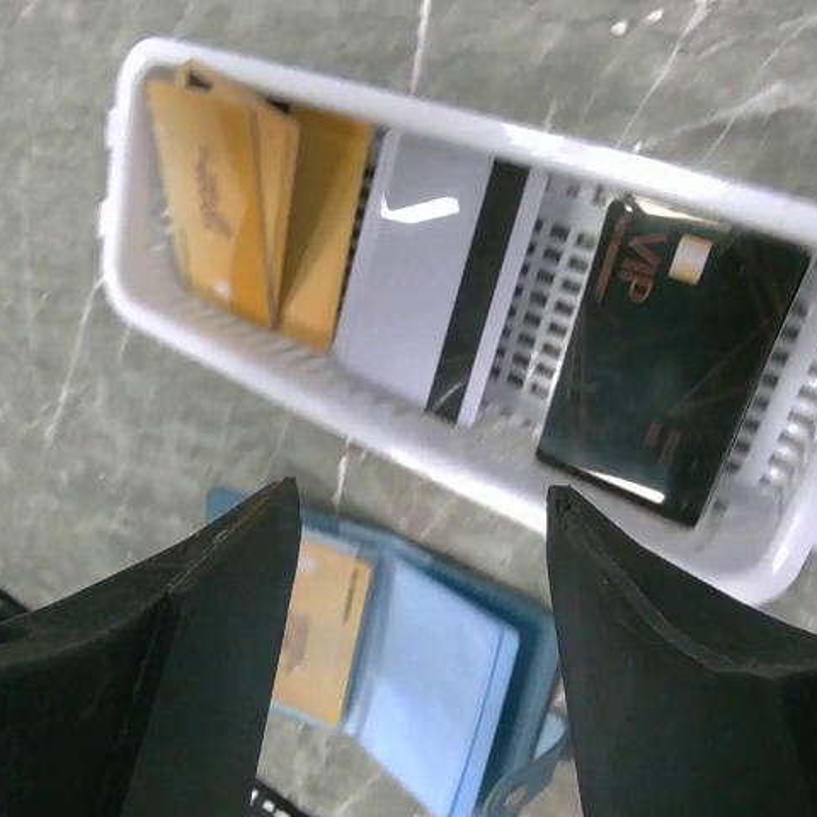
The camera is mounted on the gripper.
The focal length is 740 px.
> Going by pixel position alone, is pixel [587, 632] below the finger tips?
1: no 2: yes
2: yes
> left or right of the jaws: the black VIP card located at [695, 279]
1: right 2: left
1: right
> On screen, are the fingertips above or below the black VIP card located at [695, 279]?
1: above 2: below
2: below
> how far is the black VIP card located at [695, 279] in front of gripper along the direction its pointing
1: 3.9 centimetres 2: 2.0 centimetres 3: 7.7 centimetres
3: 7.7 centimetres
